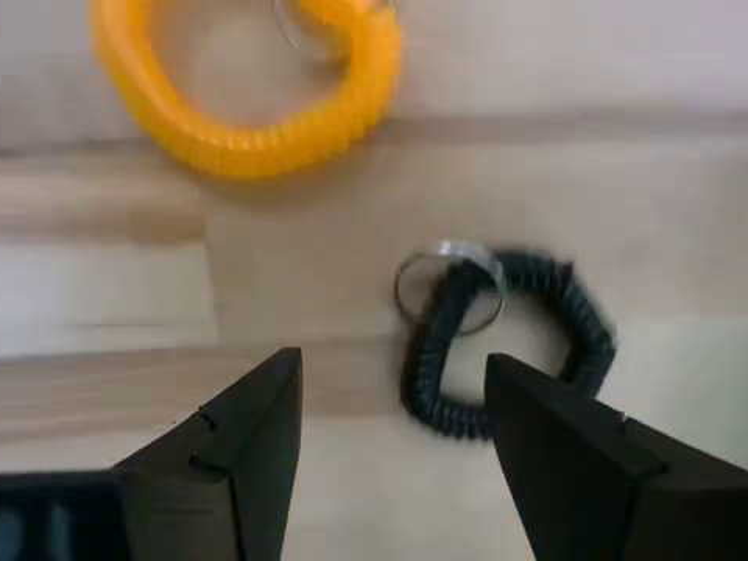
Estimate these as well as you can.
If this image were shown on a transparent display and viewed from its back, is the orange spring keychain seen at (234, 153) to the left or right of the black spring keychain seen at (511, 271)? right
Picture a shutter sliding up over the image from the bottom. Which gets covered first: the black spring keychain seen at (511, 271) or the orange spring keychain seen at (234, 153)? the black spring keychain
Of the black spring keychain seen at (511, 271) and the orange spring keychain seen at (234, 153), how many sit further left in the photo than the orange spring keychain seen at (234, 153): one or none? none
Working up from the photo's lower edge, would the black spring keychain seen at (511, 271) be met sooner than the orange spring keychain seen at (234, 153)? yes
